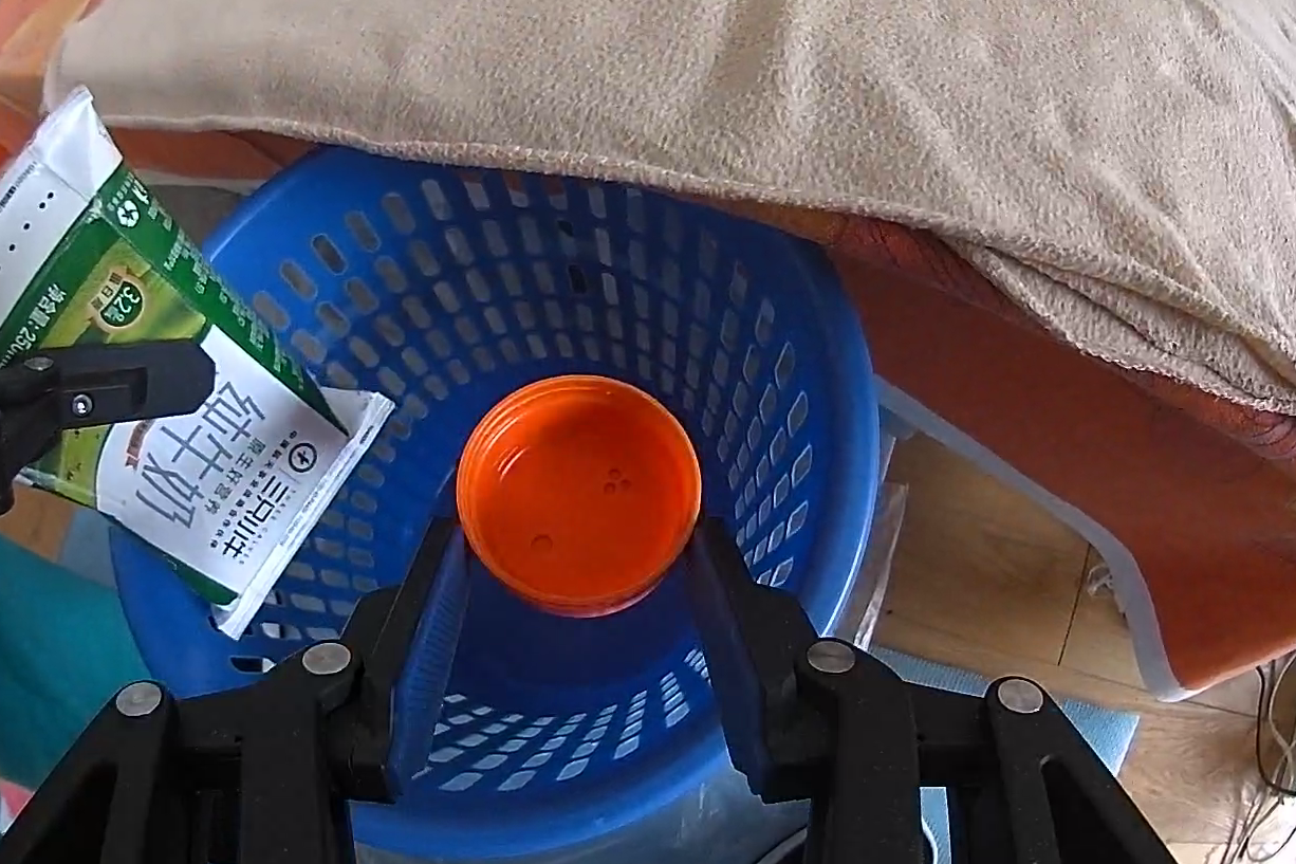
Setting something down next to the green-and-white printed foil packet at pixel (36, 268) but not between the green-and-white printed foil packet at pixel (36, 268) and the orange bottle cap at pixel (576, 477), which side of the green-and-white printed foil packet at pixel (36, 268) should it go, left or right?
Left.
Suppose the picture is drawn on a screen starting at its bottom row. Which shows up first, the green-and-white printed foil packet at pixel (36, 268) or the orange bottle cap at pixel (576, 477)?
The orange bottle cap.
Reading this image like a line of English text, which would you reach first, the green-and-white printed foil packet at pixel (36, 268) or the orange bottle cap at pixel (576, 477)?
The green-and-white printed foil packet.
